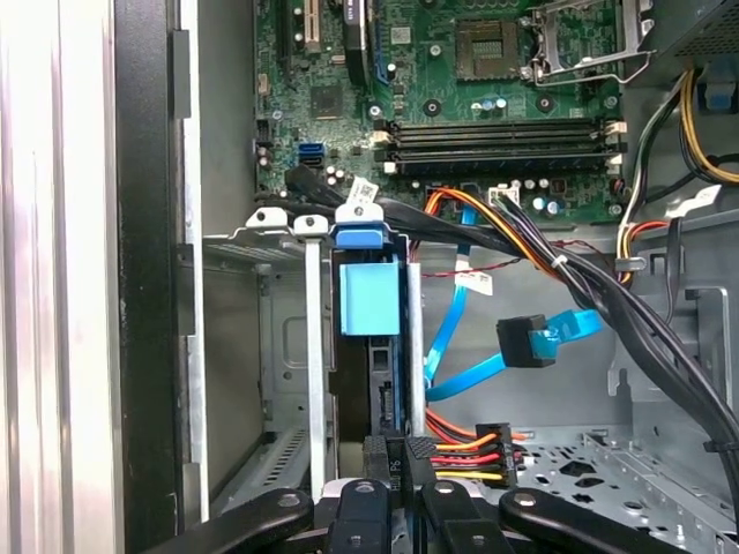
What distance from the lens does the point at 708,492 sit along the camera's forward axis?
23.2 cm

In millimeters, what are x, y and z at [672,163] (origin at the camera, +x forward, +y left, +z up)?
(307, -207, 81)

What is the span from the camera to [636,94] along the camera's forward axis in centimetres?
31.0

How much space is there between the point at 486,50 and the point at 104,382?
358 millimetres

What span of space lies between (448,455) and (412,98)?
9.20 inches

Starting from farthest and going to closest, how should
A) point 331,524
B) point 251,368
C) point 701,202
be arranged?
1. point 251,368
2. point 701,202
3. point 331,524

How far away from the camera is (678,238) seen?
0.23 m

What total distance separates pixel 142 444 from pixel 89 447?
23.2 centimetres

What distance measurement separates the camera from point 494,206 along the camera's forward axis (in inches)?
10.76

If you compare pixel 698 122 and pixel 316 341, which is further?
pixel 698 122

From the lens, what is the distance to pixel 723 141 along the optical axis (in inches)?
12.10

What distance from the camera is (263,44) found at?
0.31 meters

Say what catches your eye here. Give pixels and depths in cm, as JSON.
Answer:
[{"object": "disk", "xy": [370, 302], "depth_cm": 16.6}]

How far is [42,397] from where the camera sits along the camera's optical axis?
0.34 meters

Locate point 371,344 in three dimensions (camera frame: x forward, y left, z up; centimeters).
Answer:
(17.1, -0.2, -2.3)

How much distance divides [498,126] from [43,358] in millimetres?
364

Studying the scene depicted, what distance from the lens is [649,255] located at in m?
0.26
